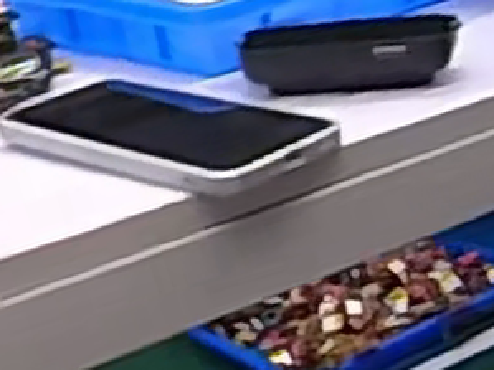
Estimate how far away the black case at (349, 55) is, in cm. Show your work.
Edge pixels: (240, 64), (456, 46)
Actual size ~ 10.8 cm
Apparent size = sqrt((456 - 240)**2 + (64 - 46)**2) = 217 px
Focal length ~ 1260 px
Depth = focal length * actual size / apparent size = 1260 * 10.8 / 217 = 62.7 cm
